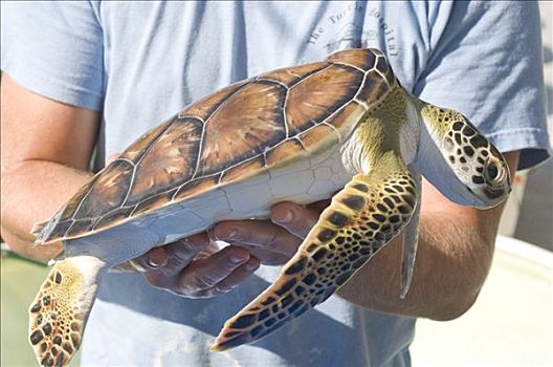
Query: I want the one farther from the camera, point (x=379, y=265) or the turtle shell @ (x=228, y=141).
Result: Point (x=379, y=265).
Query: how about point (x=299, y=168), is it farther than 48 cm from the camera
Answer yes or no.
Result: Yes.
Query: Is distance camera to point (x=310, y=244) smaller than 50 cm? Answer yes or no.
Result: No.
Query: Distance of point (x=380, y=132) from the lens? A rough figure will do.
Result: 100 cm.
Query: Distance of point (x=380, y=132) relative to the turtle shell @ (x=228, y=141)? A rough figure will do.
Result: 12 cm.
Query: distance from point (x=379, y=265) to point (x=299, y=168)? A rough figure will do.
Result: 21 cm.
